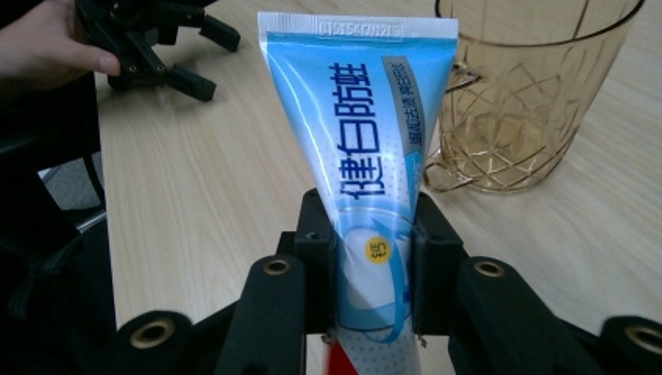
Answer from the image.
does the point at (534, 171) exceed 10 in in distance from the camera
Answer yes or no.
No
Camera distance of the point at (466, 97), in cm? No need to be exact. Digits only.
16
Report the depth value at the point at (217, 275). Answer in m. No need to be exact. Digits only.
0.22
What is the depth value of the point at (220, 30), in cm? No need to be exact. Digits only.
35
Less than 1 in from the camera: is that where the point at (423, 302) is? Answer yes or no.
No
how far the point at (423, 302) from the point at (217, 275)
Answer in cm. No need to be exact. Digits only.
17
